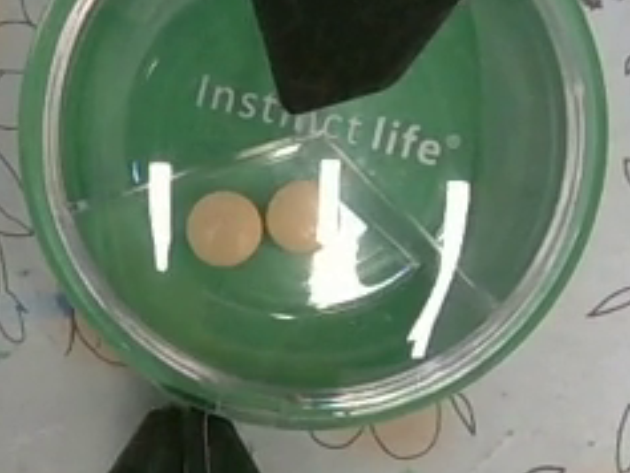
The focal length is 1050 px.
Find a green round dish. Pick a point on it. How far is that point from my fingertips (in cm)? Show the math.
Where the fingertips would meet: at (185, 433), depth ≈ 14.9 cm
Green round dish: at (455, 179), depth ≈ 14.1 cm
Forward = object depth - fingertip depth = 14.1 - 14.9 = -0.8 cm
Right of the fingertips ≈ 3.7 cm
Down from the fingertips ≈ -3.5 cm
Straight-line distance = √(forward² + right² + down²) = √((-0.8)² + 3.7² + (-3.5)²) = 5.2 cm
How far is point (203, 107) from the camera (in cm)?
14.0
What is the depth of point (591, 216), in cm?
13.3
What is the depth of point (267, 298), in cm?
13.9
